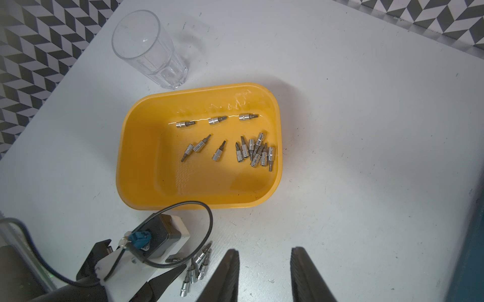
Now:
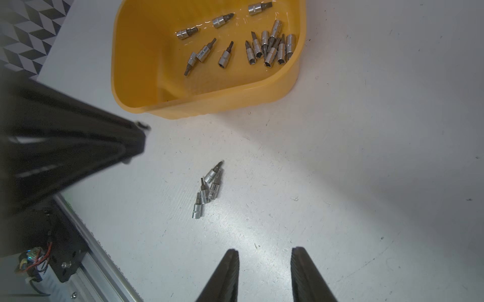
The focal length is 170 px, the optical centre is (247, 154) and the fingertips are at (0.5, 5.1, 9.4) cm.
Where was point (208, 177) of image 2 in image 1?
[197, 258]
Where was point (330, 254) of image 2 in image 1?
out of view
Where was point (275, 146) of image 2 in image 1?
[257, 233]
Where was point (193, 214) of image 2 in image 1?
[181, 292]
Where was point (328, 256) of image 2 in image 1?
out of view
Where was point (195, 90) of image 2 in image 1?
[190, 178]
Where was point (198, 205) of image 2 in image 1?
[186, 284]
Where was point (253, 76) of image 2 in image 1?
[241, 172]
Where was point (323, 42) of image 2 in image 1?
[295, 154]
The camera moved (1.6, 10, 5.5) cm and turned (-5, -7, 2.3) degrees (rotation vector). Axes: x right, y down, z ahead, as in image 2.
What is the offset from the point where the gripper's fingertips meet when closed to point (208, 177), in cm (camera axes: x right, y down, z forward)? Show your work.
Same point in image 1: (197, 258)
Lens distortion: small, but non-square pixels can throw off triangulation
Depth by eye ≈ 22.4 cm
Right of the camera ≈ -5.2 cm
Down from the camera ≈ 2.8 cm
From the fingertips = (right, down, depth) - fingertips = (-5.2, 2.8, 22.4) - (0.5, 5.1, 9.4) = (-5.7, -2.3, 13.0) cm
Would closing now pinch that exact spot? no
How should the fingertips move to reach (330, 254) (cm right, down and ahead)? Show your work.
Same point in image 1: out of view, so can't triangulate
Depth by eye ≈ 18.3 cm
Right of the camera ≈ 8.9 cm
Down from the camera ≈ 10.0 cm
From the fingertips = (right, down, depth) - fingertips = (8.9, 10.0, 18.3) - (0.5, 5.1, 9.4) = (8.4, 4.9, 8.9) cm
Would closing now pinch that exact spot? no
